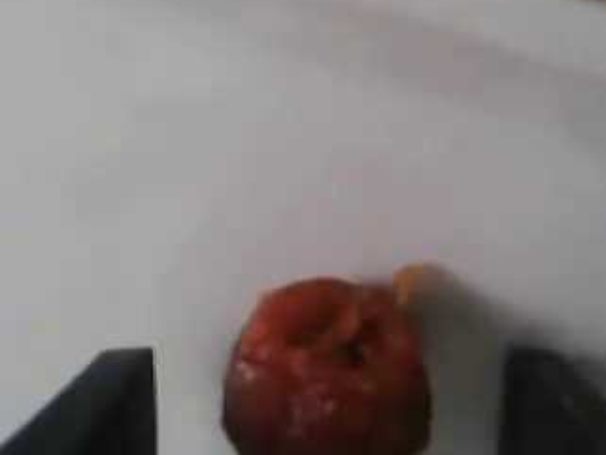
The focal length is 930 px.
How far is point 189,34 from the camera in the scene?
0.114 m

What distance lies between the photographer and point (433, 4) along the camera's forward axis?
0.106 meters

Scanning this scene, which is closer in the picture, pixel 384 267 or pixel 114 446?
pixel 114 446

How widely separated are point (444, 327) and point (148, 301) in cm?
4.2

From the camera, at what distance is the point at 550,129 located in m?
0.110

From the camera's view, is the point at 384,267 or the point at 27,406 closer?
the point at 384,267

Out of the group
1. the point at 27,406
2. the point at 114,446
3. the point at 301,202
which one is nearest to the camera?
the point at 114,446

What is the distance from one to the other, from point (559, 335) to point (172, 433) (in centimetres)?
5.9

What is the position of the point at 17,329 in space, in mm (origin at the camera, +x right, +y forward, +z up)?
(-42, 140, -15)

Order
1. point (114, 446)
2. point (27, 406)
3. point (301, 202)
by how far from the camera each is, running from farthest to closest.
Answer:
point (27, 406) → point (301, 202) → point (114, 446)

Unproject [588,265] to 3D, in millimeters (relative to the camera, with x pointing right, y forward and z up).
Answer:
(36, 117, -5)

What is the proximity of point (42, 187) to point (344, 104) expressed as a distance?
4.4 centimetres

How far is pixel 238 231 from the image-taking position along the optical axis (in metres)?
0.125

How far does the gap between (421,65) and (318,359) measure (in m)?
0.037

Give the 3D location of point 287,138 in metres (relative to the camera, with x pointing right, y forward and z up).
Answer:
(-0.002, 0.118, 0.011)

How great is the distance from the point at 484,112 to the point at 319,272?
0.031 m

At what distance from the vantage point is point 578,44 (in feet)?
0.342

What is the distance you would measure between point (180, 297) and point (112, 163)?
0.021m

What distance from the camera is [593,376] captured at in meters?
0.122

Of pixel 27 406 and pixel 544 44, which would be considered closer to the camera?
pixel 544 44

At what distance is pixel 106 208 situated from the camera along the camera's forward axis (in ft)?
0.419

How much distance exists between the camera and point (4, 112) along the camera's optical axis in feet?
0.409

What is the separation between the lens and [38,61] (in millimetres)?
120
